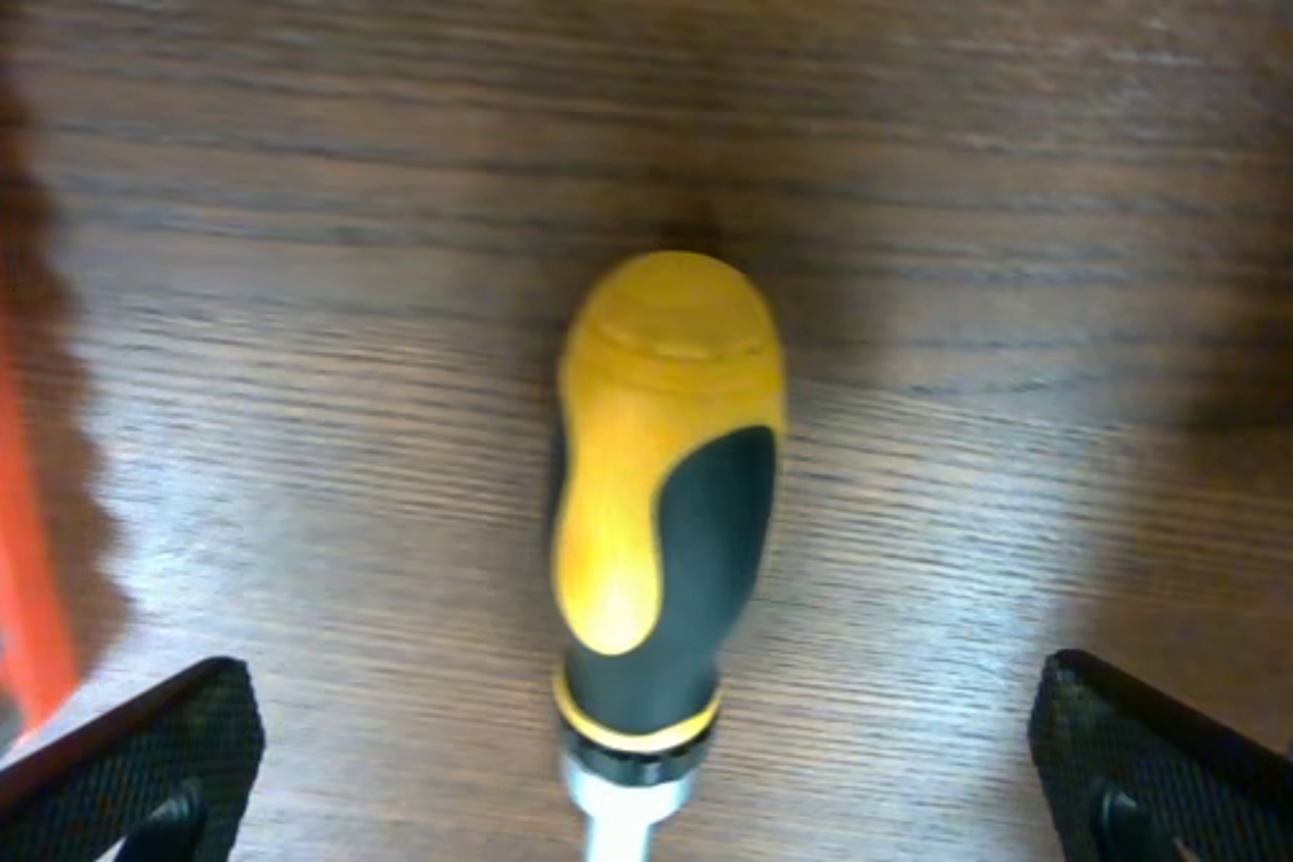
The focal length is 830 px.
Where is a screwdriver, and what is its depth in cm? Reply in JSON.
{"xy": [675, 353], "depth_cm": 8.8}
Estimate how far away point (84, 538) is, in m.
0.14
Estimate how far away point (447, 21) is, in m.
0.10
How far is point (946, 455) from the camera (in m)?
0.12
